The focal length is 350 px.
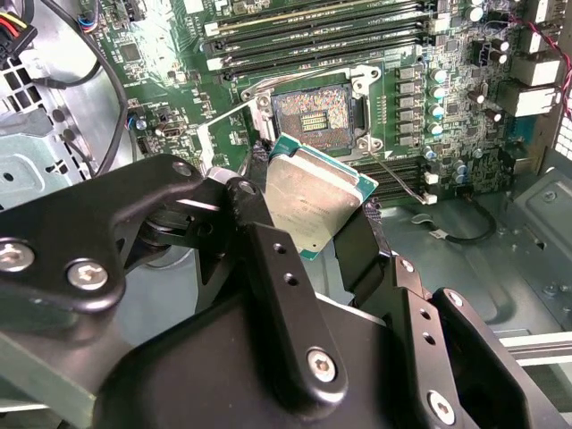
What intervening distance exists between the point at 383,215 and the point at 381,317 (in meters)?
0.229

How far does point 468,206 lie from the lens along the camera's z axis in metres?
0.302

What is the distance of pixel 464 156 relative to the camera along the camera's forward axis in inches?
11.43

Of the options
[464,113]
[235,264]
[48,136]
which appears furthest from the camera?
[464,113]

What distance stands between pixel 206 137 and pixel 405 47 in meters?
0.150

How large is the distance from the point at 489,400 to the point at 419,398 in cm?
3.3

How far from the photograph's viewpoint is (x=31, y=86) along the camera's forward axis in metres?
0.260

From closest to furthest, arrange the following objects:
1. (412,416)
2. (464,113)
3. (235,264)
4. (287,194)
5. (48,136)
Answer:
(412,416) → (235,264) → (287,194) → (48,136) → (464,113)

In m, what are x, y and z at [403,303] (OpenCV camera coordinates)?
(0.032, 0.025, 0.095)

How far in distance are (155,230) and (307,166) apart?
62 mm

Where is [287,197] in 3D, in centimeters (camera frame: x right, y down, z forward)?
(0.1, -0.6, 14.6)

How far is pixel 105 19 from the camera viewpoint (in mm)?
235

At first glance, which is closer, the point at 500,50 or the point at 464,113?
the point at 500,50

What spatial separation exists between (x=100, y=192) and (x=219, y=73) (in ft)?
0.647

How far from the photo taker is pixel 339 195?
14.3cm

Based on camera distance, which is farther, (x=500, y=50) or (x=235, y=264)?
(x=500, y=50)

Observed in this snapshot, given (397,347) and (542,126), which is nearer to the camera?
(397,347)

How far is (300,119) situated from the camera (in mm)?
270

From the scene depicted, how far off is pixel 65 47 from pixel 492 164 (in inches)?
13.64

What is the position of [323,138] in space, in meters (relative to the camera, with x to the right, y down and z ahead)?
(0.031, -0.058, 0.280)

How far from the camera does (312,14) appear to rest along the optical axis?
0.231 meters

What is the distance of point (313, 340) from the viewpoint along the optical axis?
6.7cm

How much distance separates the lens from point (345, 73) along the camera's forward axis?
0.252m
